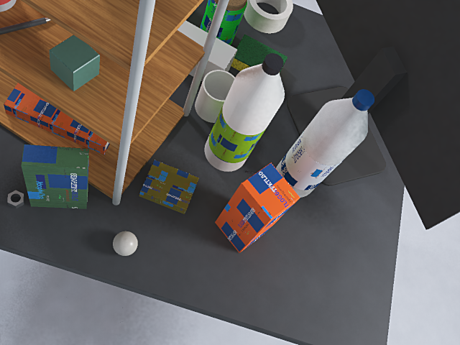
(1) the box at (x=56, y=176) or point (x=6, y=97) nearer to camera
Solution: the box at (x=56, y=176)
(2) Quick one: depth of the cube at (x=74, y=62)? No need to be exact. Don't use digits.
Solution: seventy-eight centimetres
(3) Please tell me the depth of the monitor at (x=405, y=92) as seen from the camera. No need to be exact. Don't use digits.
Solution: ninety-three centimetres
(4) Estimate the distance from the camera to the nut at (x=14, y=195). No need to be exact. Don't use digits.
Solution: ninety-four centimetres
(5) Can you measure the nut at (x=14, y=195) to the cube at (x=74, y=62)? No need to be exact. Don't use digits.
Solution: thirty centimetres
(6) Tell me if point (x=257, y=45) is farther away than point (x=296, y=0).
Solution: nope
